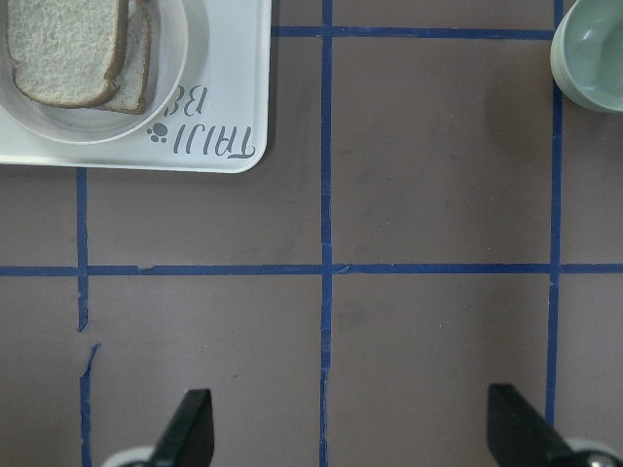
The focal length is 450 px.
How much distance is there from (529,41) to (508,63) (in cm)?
3.1

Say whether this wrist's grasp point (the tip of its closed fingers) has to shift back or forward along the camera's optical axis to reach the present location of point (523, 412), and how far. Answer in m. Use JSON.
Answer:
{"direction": "back", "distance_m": 0.036}

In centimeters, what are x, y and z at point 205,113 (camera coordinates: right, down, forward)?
(-10.7, -12.0, 45.1)

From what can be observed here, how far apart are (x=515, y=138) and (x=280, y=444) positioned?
0.397m

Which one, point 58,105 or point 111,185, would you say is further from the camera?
point 111,185

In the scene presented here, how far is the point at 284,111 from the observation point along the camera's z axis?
0.454 meters

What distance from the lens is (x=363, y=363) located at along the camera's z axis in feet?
1.538

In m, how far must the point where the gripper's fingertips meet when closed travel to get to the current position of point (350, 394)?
0.330

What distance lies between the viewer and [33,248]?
0.448 metres

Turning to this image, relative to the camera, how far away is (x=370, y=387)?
47.0cm

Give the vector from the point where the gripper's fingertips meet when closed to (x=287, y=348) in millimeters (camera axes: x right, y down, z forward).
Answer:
(-38, 61, 305)

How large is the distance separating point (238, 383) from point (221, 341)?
4.7 centimetres

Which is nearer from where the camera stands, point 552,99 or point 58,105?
point 58,105

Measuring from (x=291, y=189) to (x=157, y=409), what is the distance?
0.863 feet

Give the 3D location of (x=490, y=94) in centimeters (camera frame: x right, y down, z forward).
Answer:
(18.0, -14.1, 46.1)

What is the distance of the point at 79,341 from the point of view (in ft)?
1.488

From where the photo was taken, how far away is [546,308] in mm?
473

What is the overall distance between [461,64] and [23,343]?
52.3 centimetres

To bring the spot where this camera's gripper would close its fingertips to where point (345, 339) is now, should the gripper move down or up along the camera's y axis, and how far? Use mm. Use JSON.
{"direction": "down", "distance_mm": 51}

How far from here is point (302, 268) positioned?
462 mm

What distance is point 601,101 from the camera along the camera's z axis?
438mm

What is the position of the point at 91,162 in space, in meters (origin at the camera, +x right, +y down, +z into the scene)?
(-0.219, -0.070, 0.448)

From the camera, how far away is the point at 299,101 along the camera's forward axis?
455 millimetres

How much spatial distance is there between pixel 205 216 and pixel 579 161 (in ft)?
1.272
